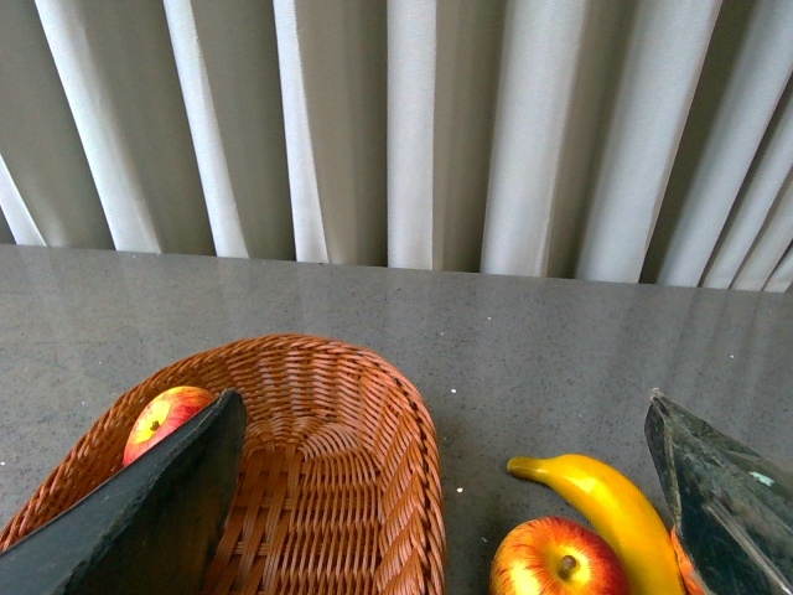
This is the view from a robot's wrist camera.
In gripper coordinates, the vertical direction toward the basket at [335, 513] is down.
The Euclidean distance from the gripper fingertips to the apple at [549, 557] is 22 cm.
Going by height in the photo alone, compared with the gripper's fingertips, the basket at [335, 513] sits lower.
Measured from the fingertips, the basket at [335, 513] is 26 cm away.
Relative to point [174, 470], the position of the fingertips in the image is higher.
